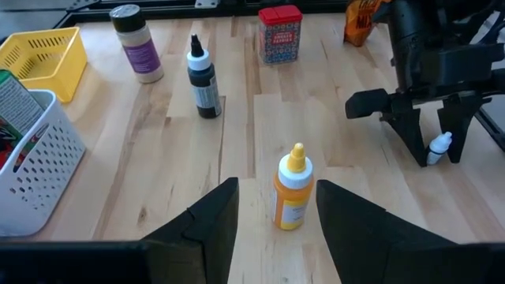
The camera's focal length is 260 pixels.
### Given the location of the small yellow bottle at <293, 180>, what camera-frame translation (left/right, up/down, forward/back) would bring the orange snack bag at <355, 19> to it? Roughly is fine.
150 millimeters to the left, 253 millimeters down and 256 millimeters back

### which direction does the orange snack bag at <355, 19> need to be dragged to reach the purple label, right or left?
Left

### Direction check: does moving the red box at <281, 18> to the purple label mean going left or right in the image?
Left

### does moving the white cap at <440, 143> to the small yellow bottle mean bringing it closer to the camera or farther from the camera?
Closer

